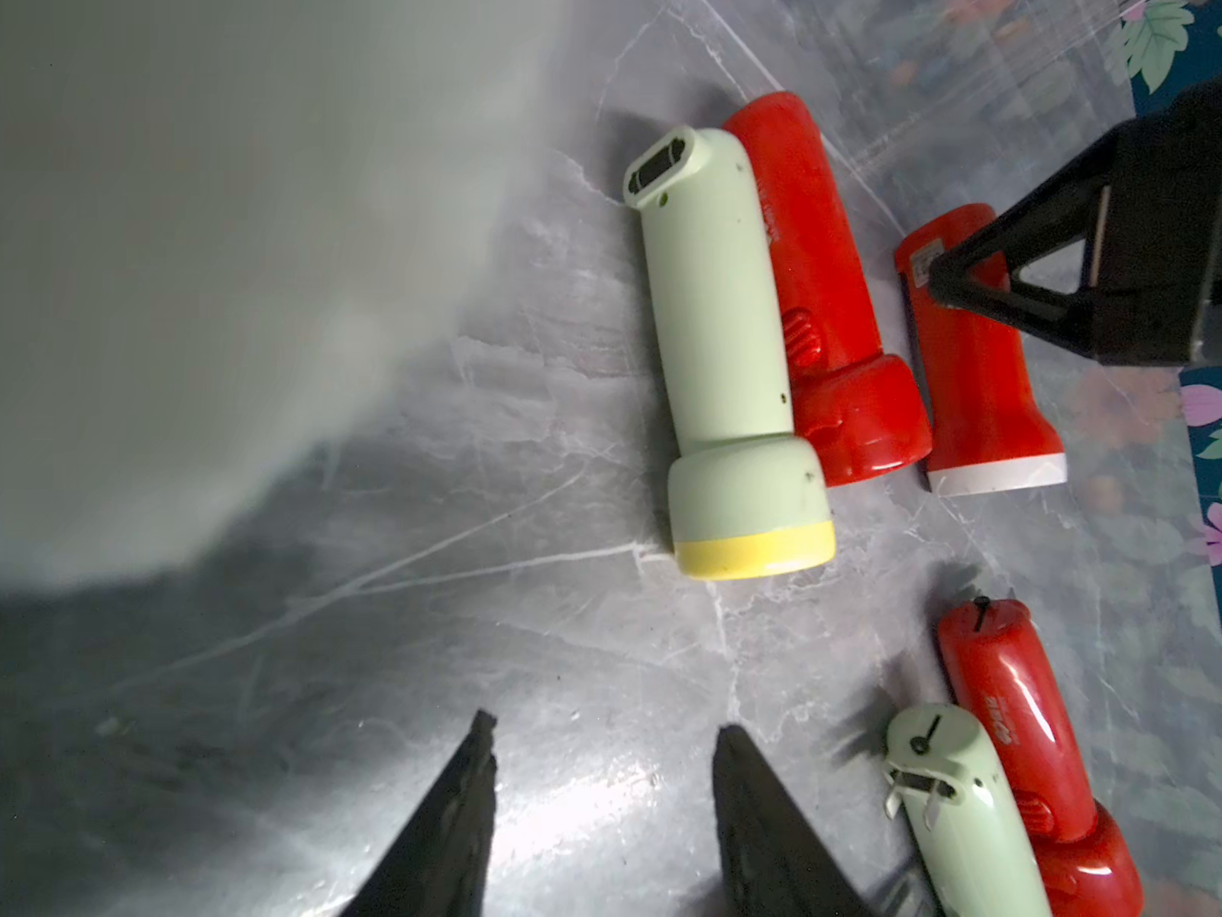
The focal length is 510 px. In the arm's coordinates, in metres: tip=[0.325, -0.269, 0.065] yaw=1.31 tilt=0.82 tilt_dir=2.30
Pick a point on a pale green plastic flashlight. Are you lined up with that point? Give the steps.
Pale green plastic flashlight: pixel (748, 491)
Spot straight below the gripper: (524, 695)
Error right in the image ≈ 0.046 m
Error up in the image ≈ 0.049 m
Image right, in the arm's axes = (cos(yaw), sin(yaw)) = (cos(1.31), sin(1.31)) = (0.258, 0.966)
Image up, in the arm's axes = (-sin(yaw), cos(yaw)) = (-0.966, 0.258)
Move = error right × image right + error up × image up = 0.046 × (0.258, 0.966) + 0.049 × (-0.966, 0.258) = (-0.035, 0.057) m
Goal = tip + move = (0.325, -0.269) + (-0.035, 0.057) = (0.290, -0.212) m
Length of the move = √((-0.035)² + 0.057²) = 0.067 m
Lined up (within 0.02 m)? 0.067 ≥ 0.02, so no
